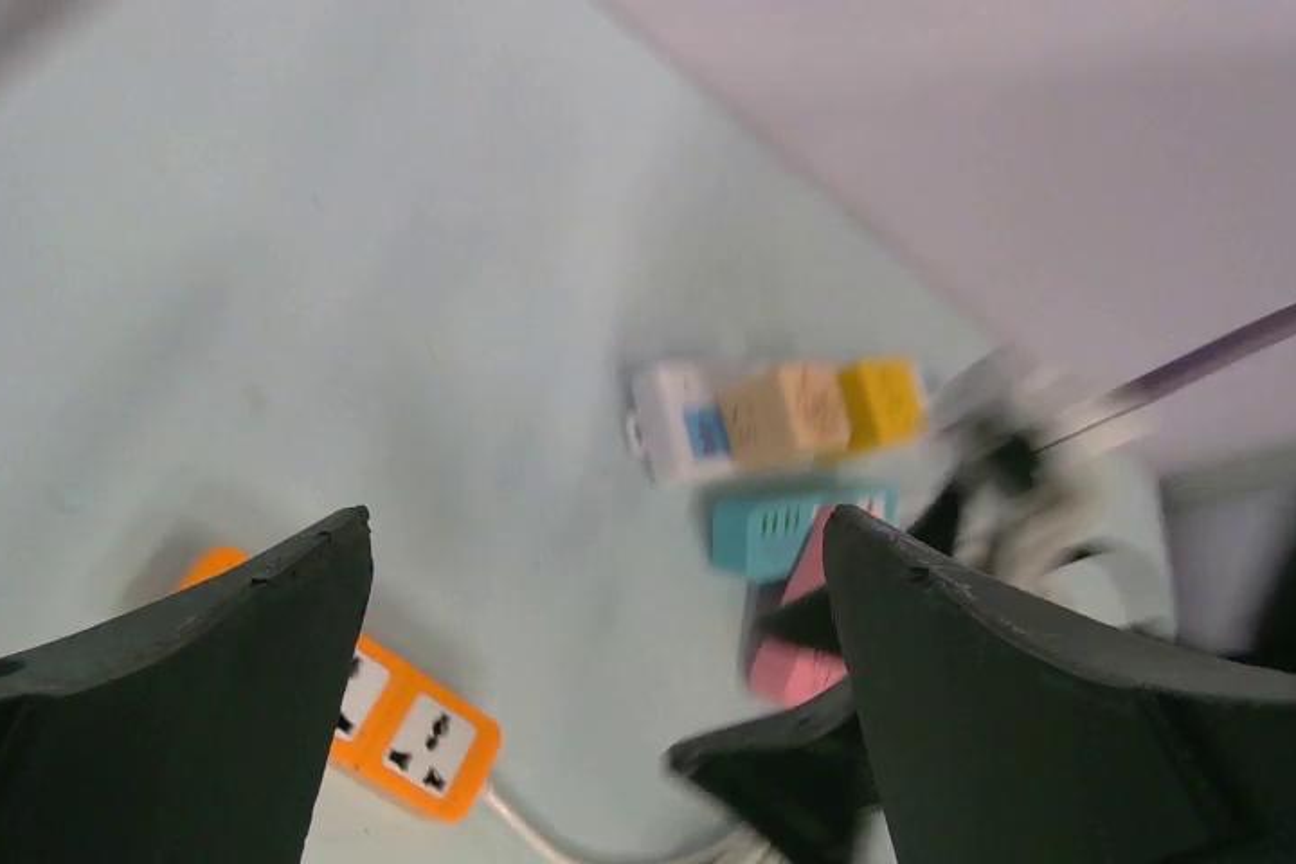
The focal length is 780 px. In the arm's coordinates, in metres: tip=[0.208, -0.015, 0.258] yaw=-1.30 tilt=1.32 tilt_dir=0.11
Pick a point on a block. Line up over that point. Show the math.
Block: at (785, 405)
Going straight down, the gripper lands at: (300, 663)
Gap right in the image ≈ 0.244 m
Gap up in the image ≈ 0.157 m
Image right, in the arm's axes = (cos(yaw), sin(yaw)) = (cos(-1.30), sin(-1.30)) = (0.267, -0.964)
Image up, in the arm's axes = (-sin(yaw), cos(yaw)) = (0.964, 0.267)
Move = gap right · image right + gap up · image up = 0.244 · (0.267, -0.964) + 0.157 · (0.964, 0.267) = (0.216, -0.193) m
Goal = tip + move = (0.208, -0.015) + (0.216, -0.193) = (0.424, -0.208) m
Distance to move = √(0.216² + (-0.193)²) = 0.290 m
Lined up already (within 0.02 m)? 0.290 ≥ 0.02, so no
